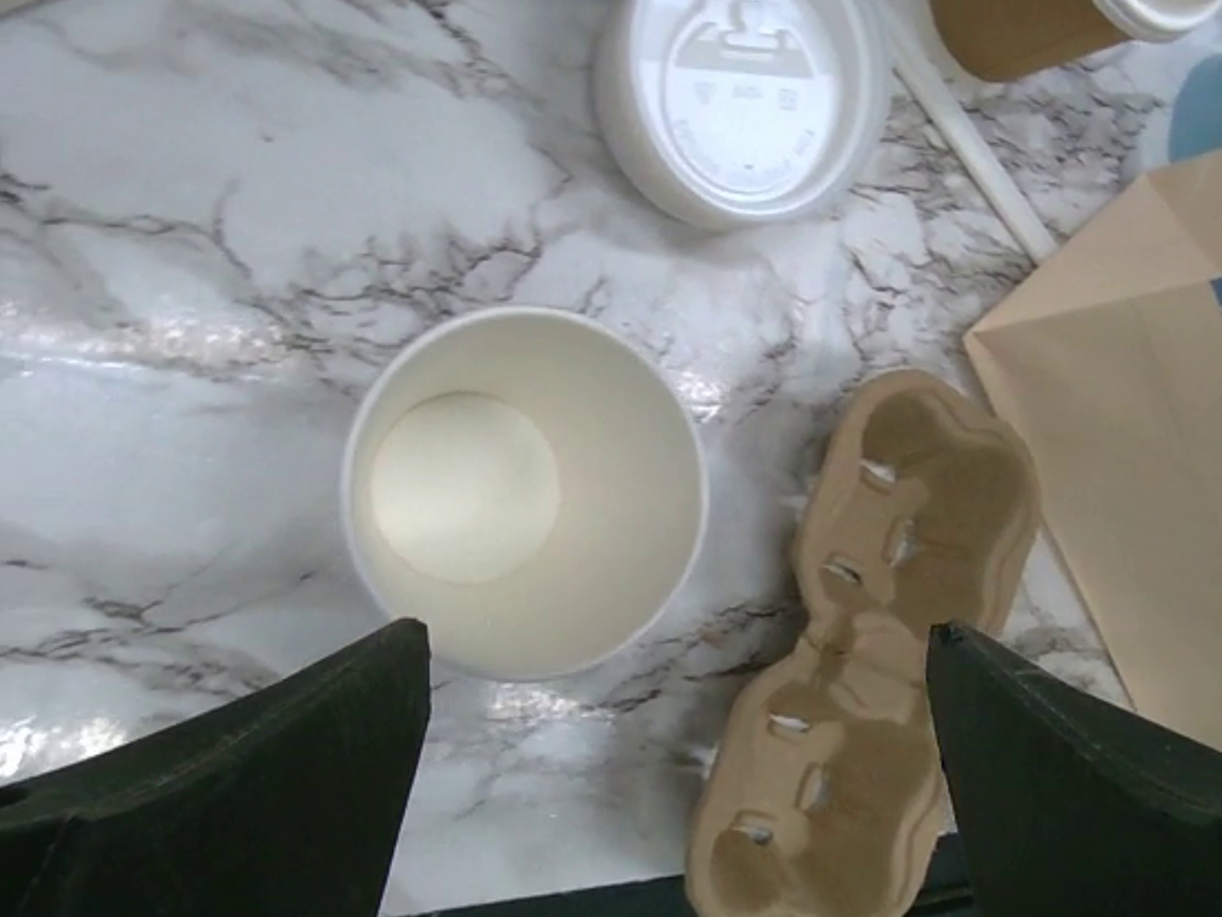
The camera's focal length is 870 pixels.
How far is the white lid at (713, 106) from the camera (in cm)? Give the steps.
Real size ≈ 9.7 cm
Edge pixels: (599, 106), (887, 106)
Apparent size = 887 - 599 = 288 px
Distance from the camera = focal length × real size / apparent size = 870 × 9.7 / 288 = 29.3 cm
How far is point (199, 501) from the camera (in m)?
0.251
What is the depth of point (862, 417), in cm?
30.3
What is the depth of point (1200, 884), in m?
0.066
